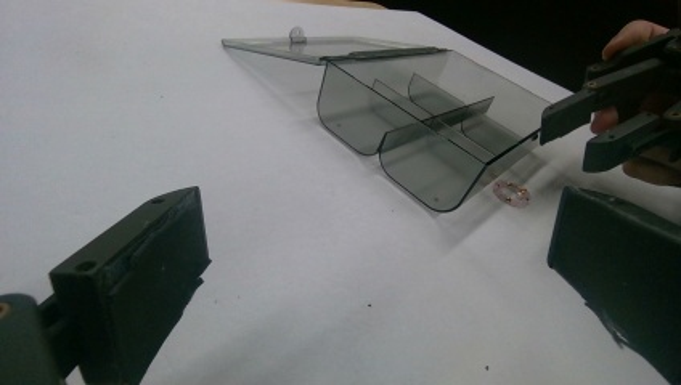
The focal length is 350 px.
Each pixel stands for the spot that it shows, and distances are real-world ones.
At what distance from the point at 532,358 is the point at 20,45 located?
0.341m

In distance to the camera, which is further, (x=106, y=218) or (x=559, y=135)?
(x=559, y=135)

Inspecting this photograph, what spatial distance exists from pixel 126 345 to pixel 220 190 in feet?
0.402

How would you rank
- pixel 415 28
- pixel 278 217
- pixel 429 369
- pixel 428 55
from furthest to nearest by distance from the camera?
pixel 415 28 → pixel 428 55 → pixel 278 217 → pixel 429 369

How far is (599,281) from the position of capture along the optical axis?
0.216 feet

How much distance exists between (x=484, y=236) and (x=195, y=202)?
17.7cm

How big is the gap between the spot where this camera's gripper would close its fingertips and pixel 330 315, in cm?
5.9

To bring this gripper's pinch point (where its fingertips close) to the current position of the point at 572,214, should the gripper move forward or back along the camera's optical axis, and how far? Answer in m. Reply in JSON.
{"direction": "back", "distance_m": 0.037}

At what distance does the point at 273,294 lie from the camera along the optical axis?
5.57 inches

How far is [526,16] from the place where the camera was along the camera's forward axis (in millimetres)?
819

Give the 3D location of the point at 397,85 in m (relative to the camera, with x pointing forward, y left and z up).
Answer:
(0.311, -0.051, 0.095)

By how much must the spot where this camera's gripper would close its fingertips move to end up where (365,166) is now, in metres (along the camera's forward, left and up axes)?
(0.119, -0.006, 0.019)

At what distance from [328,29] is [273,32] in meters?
0.092

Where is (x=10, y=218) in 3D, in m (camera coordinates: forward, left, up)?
(0.133, 0.127, -0.010)

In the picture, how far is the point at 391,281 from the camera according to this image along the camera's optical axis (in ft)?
0.539

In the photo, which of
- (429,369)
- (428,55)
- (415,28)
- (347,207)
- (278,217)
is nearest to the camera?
(429,369)

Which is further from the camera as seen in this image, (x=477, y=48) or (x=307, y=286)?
(x=477, y=48)

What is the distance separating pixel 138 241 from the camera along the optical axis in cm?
6.5

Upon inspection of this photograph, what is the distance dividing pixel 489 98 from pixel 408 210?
183 millimetres

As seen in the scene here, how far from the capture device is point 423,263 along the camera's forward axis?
0.586 feet

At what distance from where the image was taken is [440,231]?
202 millimetres

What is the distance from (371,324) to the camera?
0.472 ft

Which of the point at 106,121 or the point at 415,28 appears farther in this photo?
the point at 415,28

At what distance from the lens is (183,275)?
79 mm

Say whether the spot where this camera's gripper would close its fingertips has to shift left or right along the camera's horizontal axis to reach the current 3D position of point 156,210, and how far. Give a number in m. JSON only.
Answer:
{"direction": "left", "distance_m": 0.049}

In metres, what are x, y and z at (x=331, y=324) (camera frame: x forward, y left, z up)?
(0.139, 0.004, -0.053)
